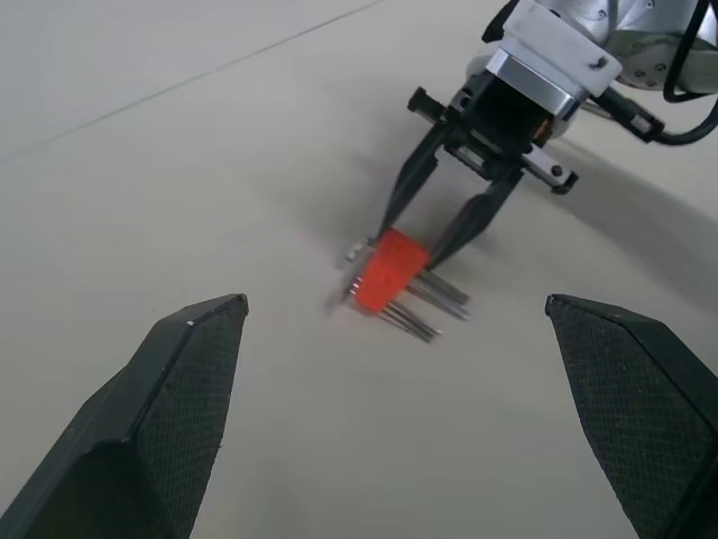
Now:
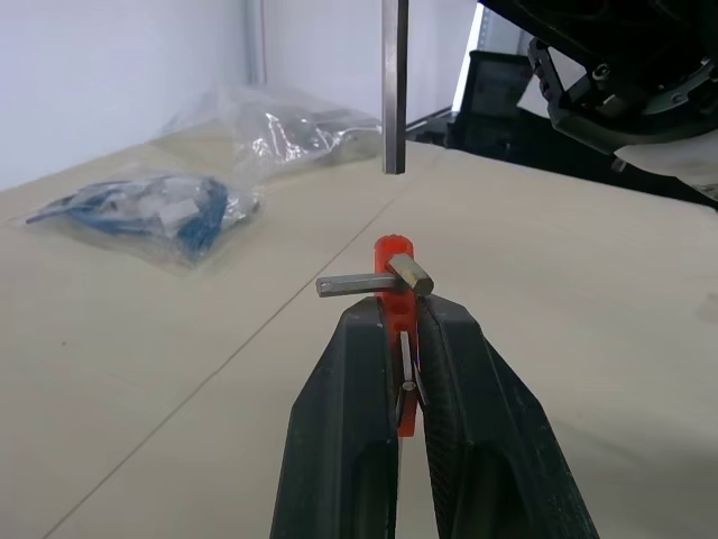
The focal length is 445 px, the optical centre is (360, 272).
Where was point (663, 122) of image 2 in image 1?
moved
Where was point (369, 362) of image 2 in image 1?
on the gripper
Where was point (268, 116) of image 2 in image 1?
out of view
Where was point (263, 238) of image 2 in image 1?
out of view
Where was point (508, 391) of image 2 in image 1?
on the gripper
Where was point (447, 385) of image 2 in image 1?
on the gripper
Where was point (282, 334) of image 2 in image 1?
[317, 52]
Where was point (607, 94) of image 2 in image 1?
moved
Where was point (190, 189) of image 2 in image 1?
out of view
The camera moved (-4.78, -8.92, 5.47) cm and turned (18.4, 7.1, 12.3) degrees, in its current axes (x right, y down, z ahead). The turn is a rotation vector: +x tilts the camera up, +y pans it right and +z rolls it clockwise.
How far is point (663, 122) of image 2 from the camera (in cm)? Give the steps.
Match in image 1: it moved, so can't triangulate
Estimated depth ≈ 12.9 cm
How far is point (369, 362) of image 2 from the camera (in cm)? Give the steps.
Match in image 1: it moves with the camera, so can't triangulate
Estimated depth ≈ 6.9 cm
